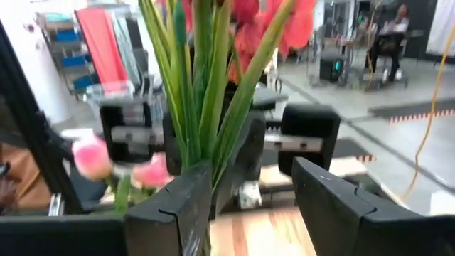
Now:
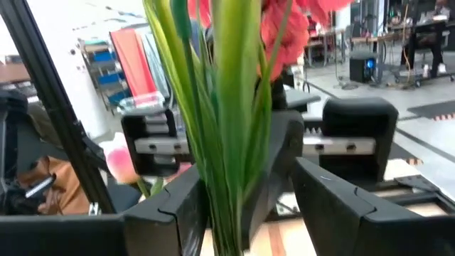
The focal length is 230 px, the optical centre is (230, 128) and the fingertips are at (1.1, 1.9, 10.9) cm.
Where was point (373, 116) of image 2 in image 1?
[322, 120]
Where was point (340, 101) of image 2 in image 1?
[298, 105]
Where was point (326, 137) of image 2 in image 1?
[284, 136]
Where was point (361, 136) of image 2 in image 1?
[312, 136]
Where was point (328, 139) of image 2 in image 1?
[285, 137]
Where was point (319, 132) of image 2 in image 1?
[279, 131]
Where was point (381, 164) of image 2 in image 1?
[326, 161]
